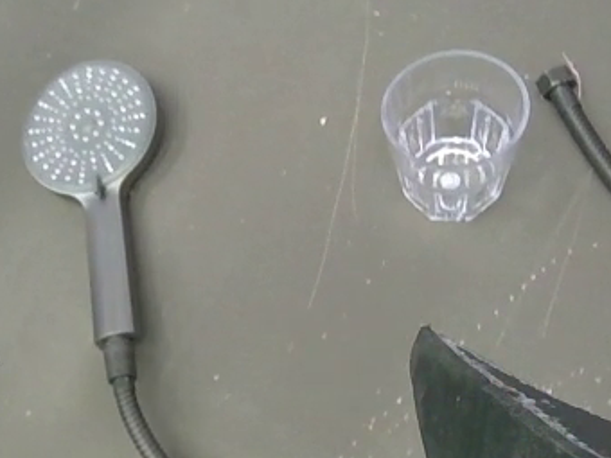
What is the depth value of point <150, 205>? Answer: approximately 545 mm
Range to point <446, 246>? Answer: approximately 490 mm
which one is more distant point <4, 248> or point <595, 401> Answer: point <4, 248>
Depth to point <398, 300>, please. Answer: approximately 479 mm
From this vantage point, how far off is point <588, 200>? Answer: approximately 488 mm
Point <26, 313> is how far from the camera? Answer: approximately 521 mm
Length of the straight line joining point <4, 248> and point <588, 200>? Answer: approximately 436 mm
